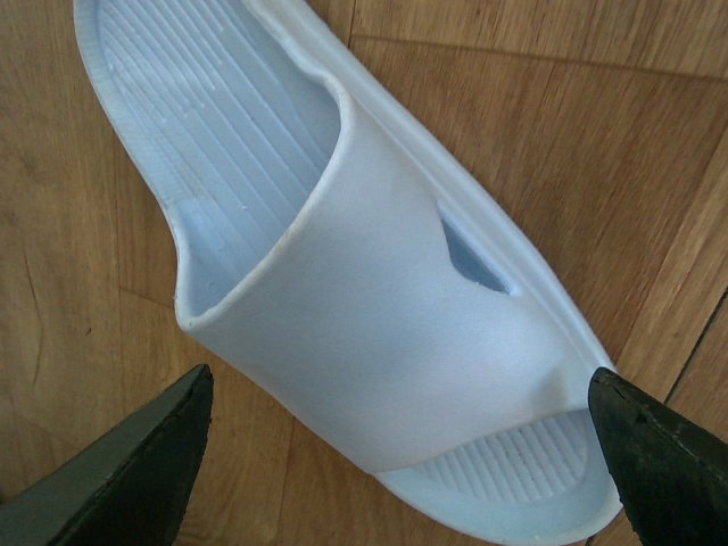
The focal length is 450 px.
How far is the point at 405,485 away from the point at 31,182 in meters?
0.212

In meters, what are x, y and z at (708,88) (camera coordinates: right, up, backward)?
(0.080, 0.044, -0.105)

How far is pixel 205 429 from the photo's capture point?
93mm

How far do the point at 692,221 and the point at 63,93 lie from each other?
8.93 inches

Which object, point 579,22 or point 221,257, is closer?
point 579,22

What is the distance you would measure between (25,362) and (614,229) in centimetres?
30.3

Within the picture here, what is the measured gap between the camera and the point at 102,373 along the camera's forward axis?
0.233 meters

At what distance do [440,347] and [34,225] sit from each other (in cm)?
21.3

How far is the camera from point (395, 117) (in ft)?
0.424

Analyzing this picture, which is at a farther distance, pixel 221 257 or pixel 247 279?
pixel 221 257

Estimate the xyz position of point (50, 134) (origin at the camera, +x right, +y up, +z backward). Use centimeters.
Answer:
(-13.6, 6.2, -19.4)

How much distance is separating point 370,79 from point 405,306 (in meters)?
0.070

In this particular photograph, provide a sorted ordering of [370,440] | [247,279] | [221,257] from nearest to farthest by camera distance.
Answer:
1. [247,279]
2. [370,440]
3. [221,257]

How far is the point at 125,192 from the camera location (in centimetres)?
18.7

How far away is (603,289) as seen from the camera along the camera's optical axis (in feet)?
0.415

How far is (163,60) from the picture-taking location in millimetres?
147

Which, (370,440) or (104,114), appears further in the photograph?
(104,114)

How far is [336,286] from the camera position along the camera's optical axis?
0.097 meters

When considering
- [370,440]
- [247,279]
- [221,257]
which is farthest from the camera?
[221,257]

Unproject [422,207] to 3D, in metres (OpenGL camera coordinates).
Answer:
(0.014, 0.017, -0.106)

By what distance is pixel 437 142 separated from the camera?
130 millimetres

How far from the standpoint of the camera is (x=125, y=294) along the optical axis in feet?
0.676
